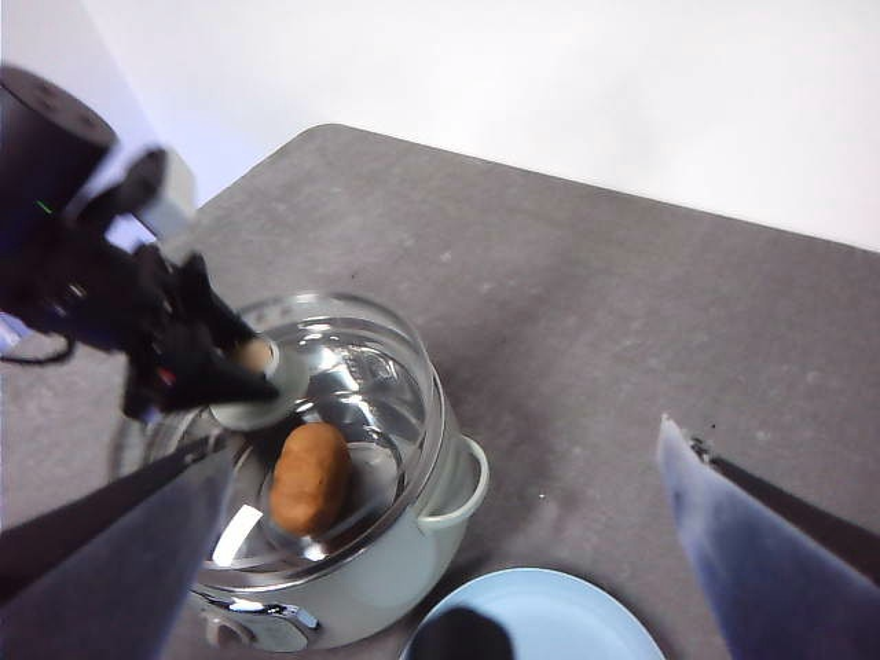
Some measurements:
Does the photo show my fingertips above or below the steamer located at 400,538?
above
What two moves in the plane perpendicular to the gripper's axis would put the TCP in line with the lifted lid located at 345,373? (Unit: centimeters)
9.1 cm to the left, then 16.1 cm down
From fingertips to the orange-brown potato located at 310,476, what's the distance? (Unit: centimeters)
approximately 37.0 cm
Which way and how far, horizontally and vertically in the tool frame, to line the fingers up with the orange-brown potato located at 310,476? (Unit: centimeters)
10.7 cm to the left, then 20.6 cm down
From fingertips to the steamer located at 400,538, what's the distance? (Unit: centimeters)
approximately 30.8 cm
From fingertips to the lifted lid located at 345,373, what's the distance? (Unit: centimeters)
approximately 42.1 cm
